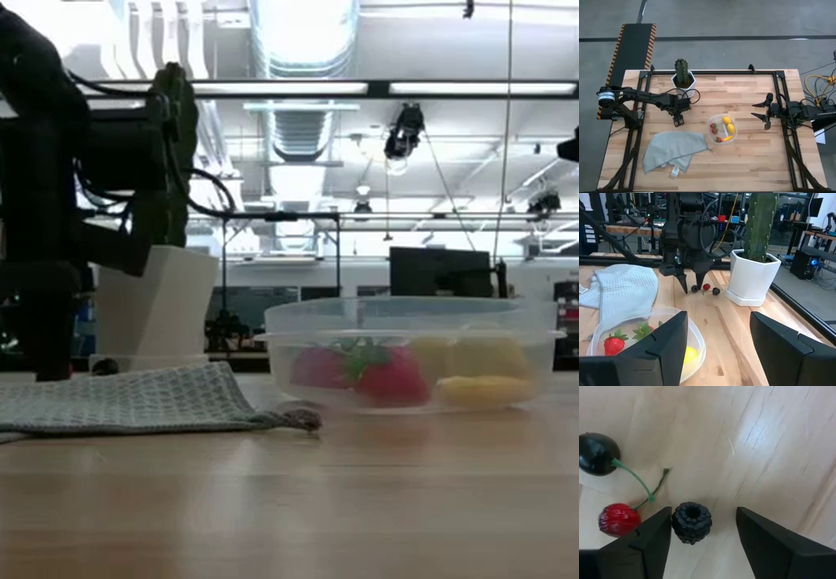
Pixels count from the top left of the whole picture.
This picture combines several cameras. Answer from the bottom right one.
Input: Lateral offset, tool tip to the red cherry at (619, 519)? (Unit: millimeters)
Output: left by 54 mm
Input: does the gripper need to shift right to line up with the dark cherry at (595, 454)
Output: no
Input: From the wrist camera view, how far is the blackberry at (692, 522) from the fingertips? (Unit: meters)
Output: 0.009 m
